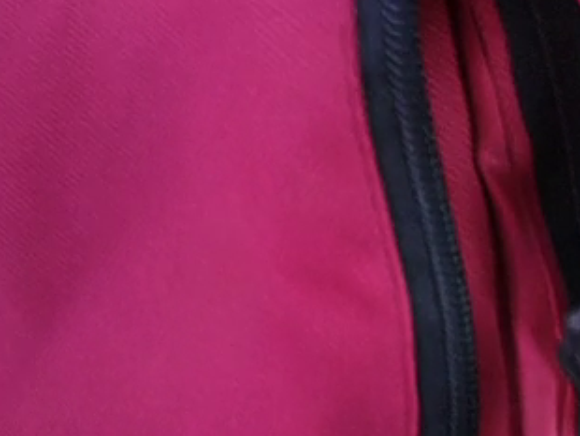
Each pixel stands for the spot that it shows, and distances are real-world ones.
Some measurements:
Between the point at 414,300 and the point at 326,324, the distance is 0.6 inches.
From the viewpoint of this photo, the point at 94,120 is 4.2 inches away.
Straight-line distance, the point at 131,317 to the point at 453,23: 2.8 inches.
